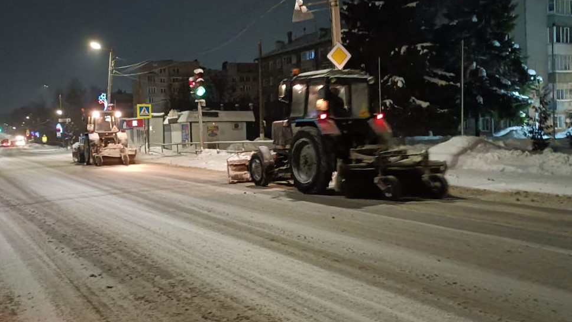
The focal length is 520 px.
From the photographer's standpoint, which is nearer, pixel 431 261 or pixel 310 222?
pixel 431 261

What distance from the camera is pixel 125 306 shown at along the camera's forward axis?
5177 millimetres

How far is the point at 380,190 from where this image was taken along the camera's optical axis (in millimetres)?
12313

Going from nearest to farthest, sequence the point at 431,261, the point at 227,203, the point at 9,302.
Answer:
1. the point at 9,302
2. the point at 431,261
3. the point at 227,203

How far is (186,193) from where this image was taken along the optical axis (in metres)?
13.6

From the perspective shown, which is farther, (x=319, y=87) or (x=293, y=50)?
(x=293, y=50)

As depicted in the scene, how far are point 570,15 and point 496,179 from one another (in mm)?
38142

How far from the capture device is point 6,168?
2623 cm

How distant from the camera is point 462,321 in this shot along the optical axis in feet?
15.0

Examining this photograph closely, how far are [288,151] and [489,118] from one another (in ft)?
95.4

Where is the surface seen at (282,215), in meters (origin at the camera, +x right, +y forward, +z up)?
(-0.07, 9.91, -1.02)

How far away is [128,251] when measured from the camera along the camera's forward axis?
24.4 ft

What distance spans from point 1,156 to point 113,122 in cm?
1950

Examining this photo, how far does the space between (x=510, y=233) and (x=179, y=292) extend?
5.07m

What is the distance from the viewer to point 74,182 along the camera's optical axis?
1800 cm

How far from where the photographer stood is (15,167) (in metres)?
27.0

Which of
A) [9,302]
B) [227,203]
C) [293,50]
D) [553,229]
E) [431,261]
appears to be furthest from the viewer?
[293,50]

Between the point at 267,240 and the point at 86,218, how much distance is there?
434cm

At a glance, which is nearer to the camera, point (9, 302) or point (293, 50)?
point (9, 302)

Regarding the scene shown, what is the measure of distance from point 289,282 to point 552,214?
19.5 ft

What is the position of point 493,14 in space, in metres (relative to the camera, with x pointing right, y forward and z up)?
(12.82, 32.50, 9.06)

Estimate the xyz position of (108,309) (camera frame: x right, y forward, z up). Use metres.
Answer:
(-1.73, 5.11, -1.44)

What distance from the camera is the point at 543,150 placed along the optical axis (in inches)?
808
